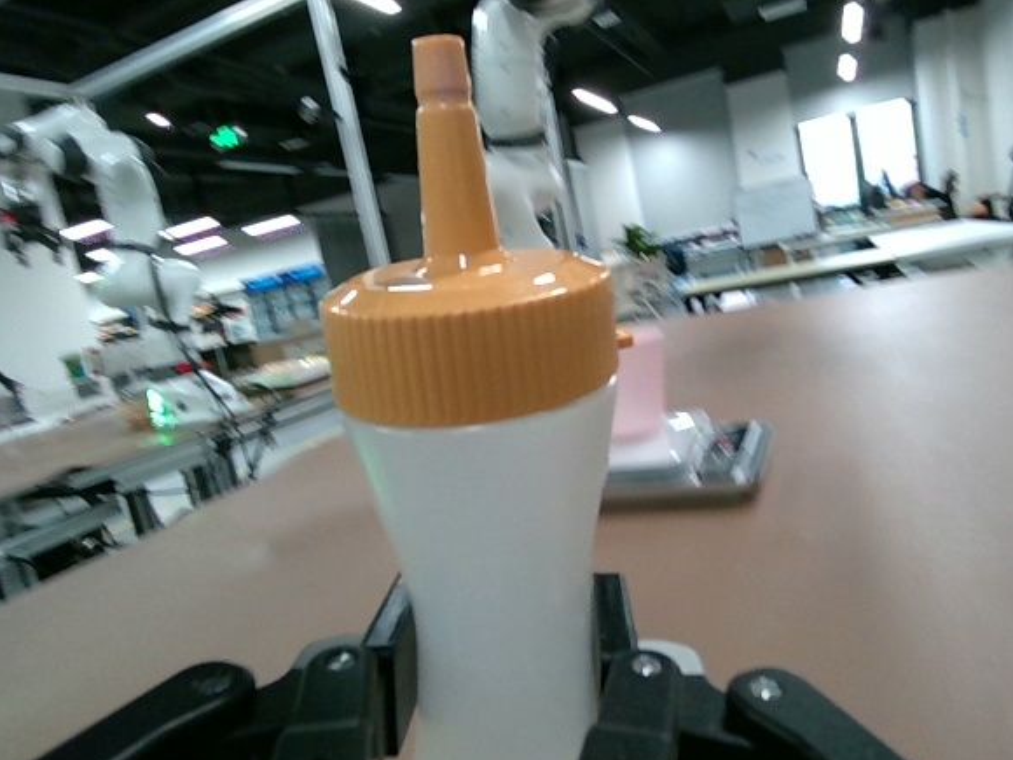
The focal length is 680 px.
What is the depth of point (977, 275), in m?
1.45
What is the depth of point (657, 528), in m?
0.47
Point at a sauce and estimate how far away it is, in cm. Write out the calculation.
Pixel: (488, 519)
Endpoints: (347, 425), (616, 394)
Span in pixels = sqrt((616 - 347)^2 + (425 - 394)^2) = 271 px
Physical span ≈ 4.2 cm
Distance from the camera = focal length * physical span / span in pixels = 680 * 4.2 / 271 = 10.5 cm
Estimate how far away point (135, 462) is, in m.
1.33
